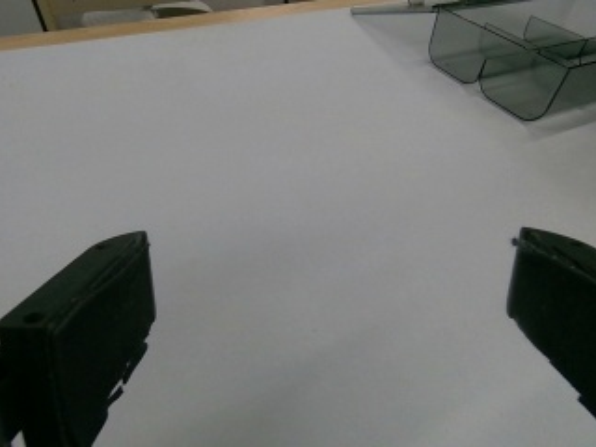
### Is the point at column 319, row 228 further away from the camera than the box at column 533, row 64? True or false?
false

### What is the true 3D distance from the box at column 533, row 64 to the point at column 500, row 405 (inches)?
Close to 9.0 inches.

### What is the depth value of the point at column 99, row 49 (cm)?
Depth: 34.4 centimetres.

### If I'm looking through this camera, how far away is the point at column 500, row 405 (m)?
Roughly 0.148 metres.

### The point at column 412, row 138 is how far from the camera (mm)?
270 millimetres or so.

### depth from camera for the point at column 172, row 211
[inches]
About 8.2 inches from the camera.

